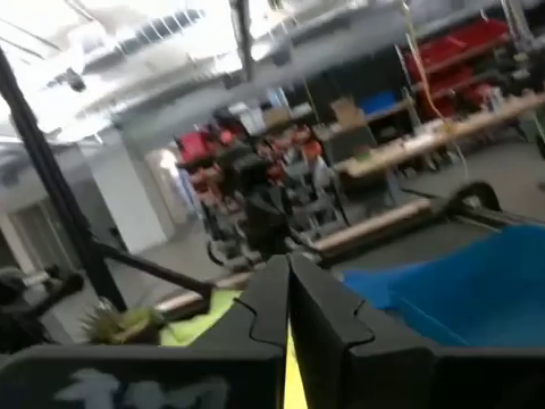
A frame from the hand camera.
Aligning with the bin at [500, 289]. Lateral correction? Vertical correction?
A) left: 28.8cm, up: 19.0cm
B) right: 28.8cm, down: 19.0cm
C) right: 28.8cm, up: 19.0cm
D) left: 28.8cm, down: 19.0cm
B
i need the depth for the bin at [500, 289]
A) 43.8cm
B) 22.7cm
A
